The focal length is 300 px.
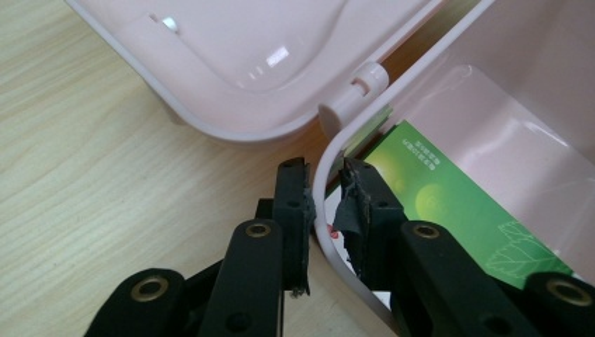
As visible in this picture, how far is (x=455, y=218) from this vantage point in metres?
0.169

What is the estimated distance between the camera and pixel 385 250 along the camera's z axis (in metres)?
0.080

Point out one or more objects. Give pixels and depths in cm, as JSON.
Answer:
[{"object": "green packet", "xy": [449, 204], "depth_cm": 17.1}, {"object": "box wall", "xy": [491, 63], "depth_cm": 23.1}]

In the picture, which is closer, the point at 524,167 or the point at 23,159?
the point at 23,159

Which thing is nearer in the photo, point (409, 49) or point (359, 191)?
point (359, 191)

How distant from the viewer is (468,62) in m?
0.239

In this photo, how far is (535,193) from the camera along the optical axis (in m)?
0.215

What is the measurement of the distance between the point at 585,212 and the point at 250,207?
235 millimetres

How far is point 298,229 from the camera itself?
7.9cm

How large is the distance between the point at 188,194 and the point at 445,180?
156mm

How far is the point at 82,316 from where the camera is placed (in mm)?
169

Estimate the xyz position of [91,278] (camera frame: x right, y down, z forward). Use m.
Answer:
(-0.119, 0.064, 0.175)

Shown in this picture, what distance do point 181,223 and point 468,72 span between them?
0.788 feet

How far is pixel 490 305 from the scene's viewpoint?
51 mm

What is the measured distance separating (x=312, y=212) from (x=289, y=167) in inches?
0.86

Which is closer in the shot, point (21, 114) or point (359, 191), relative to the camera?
point (359, 191)

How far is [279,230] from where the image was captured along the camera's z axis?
0.235 feet

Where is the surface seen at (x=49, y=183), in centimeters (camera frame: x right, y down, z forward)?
(-15.3, 1.0, 18.7)
